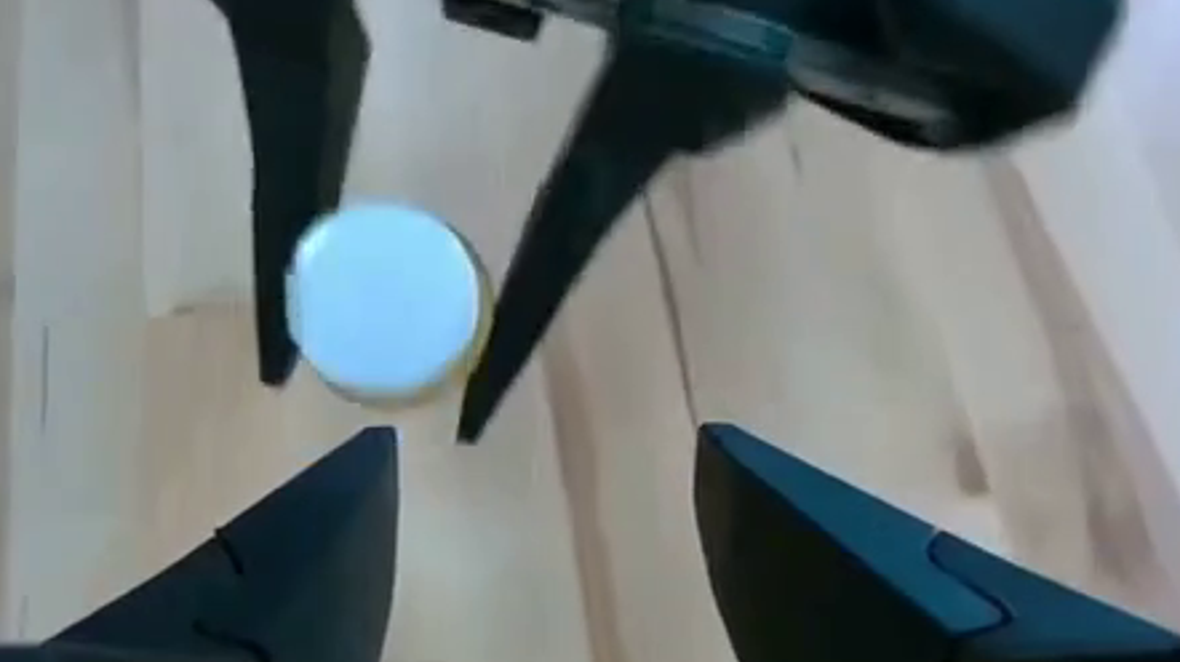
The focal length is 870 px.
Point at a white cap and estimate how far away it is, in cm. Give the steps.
Location: (385, 276)
Endpoints: (387, 204), (387, 401)
Size in pixels = 401 - 204 = 197 px
True size: about 2.8 cm
Depth = focal length * true size / size in pixels = 870 * 2.8 / 197 = 12.4 cm
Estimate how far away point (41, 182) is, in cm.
31.2
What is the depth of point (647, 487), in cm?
27.3
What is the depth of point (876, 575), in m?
0.068
